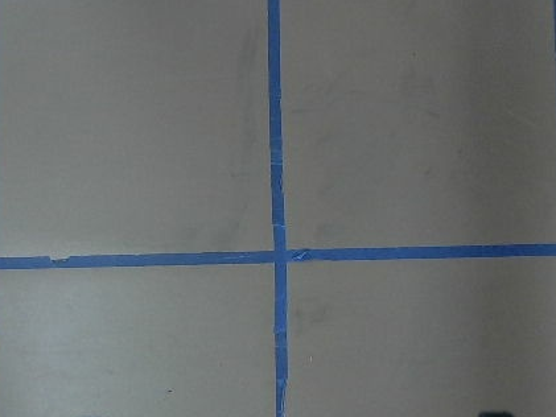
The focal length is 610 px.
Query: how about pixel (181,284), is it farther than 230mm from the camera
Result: Yes.
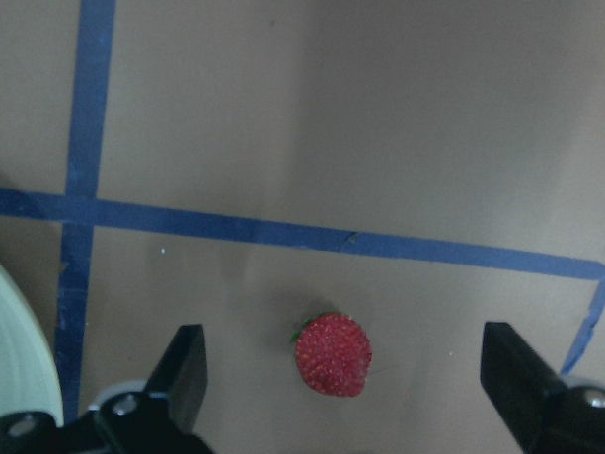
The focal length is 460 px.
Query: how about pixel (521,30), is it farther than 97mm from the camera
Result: Yes.
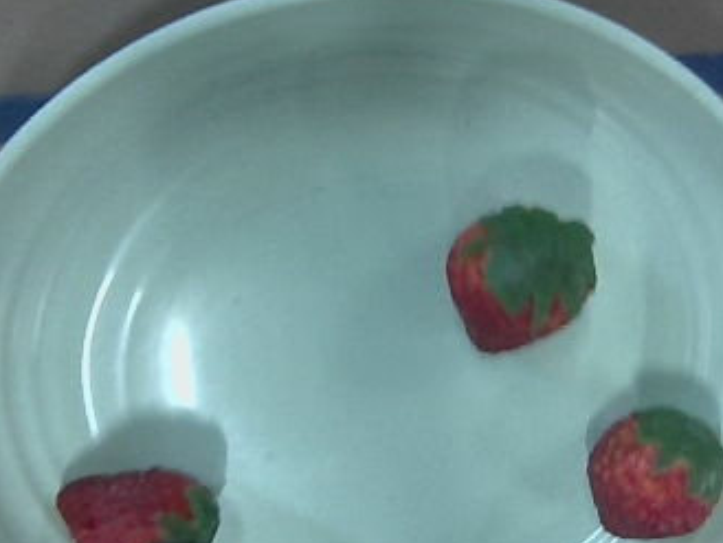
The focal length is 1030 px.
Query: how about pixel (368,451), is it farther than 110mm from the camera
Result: Yes.
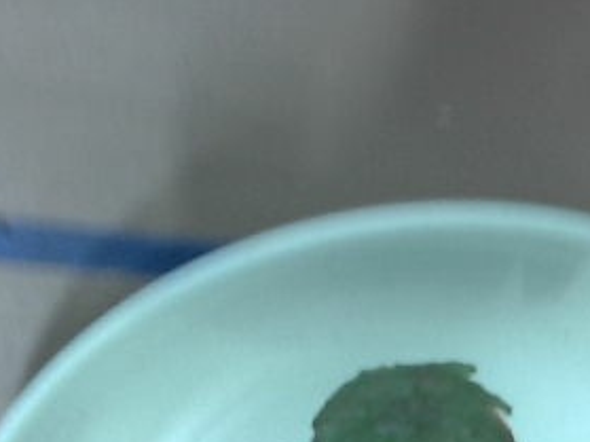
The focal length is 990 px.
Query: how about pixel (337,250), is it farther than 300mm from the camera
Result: No.
